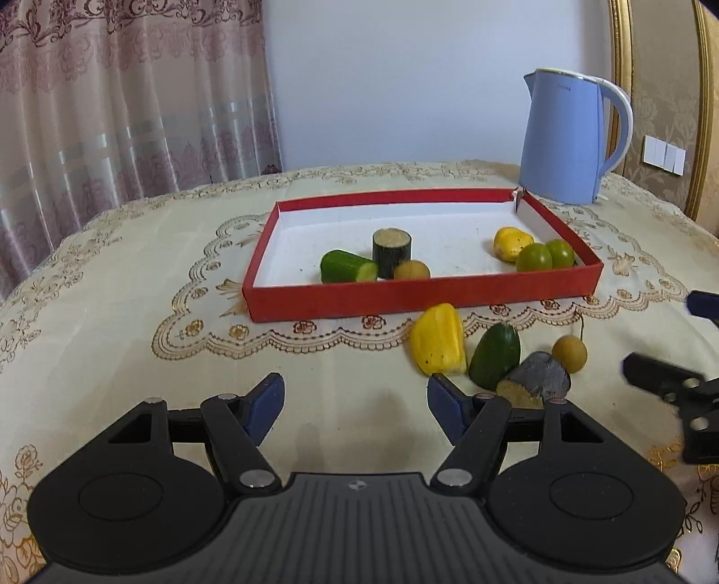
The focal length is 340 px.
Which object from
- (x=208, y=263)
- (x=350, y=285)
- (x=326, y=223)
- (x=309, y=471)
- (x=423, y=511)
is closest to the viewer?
(x=423, y=511)

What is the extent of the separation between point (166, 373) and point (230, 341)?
57mm

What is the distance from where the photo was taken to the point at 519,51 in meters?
0.78

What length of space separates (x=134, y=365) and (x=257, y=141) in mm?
1251

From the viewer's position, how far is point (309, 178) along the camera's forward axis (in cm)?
56.9

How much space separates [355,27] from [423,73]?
1.012 ft

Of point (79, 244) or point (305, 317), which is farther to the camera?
point (79, 244)

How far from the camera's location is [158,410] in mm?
83

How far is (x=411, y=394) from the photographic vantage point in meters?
0.20

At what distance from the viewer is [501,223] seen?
0.39 metres

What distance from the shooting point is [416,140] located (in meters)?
1.12

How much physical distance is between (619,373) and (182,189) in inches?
43.11

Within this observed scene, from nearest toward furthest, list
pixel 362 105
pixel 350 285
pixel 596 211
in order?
pixel 350 285 < pixel 596 211 < pixel 362 105

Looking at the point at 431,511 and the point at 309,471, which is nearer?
the point at 431,511

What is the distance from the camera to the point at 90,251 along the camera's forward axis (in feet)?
1.38

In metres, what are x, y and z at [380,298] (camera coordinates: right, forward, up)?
(0.018, 0.251, 0.001)

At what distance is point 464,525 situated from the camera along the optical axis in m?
0.05

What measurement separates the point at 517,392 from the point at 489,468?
0.12m

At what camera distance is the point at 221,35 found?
846 millimetres

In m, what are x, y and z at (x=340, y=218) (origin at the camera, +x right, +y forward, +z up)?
(-0.020, 0.403, 0.099)

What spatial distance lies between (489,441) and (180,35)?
46.56 inches

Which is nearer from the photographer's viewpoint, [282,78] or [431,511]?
[431,511]

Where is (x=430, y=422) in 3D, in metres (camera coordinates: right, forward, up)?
(0.042, 0.181, -0.071)
